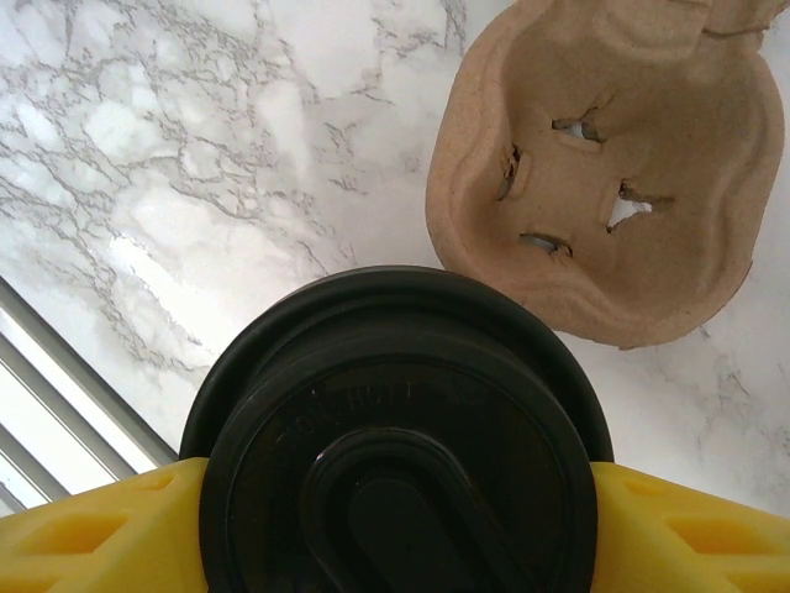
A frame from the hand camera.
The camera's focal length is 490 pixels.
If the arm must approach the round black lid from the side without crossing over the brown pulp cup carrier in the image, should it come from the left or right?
left
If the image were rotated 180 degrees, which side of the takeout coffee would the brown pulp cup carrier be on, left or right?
left
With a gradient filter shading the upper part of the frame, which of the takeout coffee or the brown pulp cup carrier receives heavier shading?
the brown pulp cup carrier
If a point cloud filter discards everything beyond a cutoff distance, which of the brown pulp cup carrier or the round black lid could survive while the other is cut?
the round black lid
